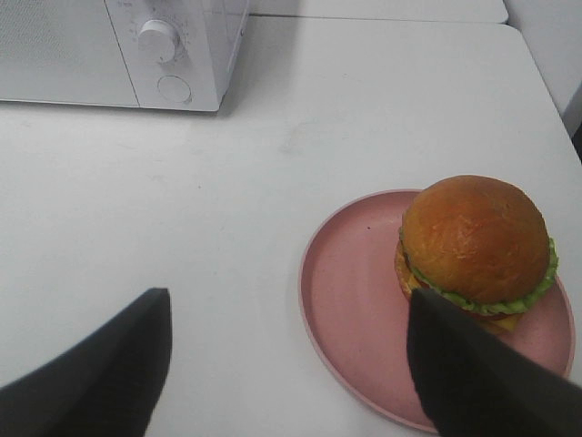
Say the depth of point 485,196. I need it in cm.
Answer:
About 29.2cm.
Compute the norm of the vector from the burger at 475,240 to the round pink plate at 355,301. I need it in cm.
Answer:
Looks like 12.8cm.
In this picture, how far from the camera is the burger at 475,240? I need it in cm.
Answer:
Depth: 27.9cm.
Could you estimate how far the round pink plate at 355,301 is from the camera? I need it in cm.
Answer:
Around 37.6cm.
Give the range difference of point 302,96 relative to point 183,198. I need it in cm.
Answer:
10.3cm behind.
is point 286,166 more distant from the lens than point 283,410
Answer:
yes
